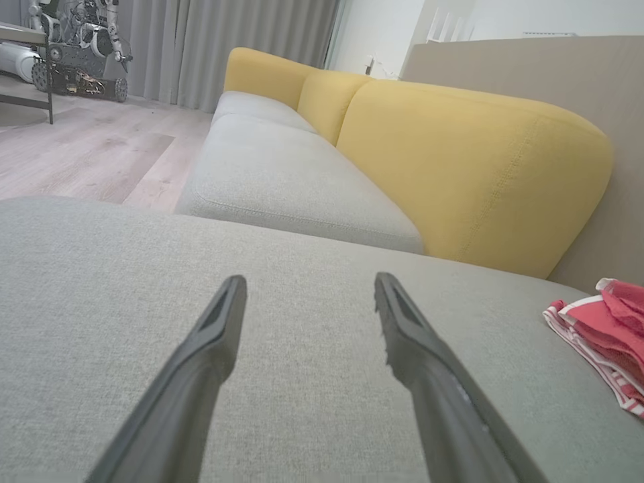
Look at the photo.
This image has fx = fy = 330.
Input: How far do you reckon the grey cushion at (45, 301) is from the point at (484, 107), in millimetres?
Output: 898 mm.
Input: Is the point at (191, 243) more distant from the camera than 170 mm?
Output: Yes.
Input: distance camera the grey cushion at (45, 301)
Use millimetres.
Output: 250 mm.
Input: Estimate the depth separation of the point at (80, 123) relative to the point at (572, 90). Use millimetres.
Output: 1056 mm.
Input: Which is nearest the camera out of the point at (171, 66) and the point at (484, 107)?
Output: The point at (484, 107).
Input: i need the depth for the point at (280, 201)
Use millimetres.
Output: 688 mm.
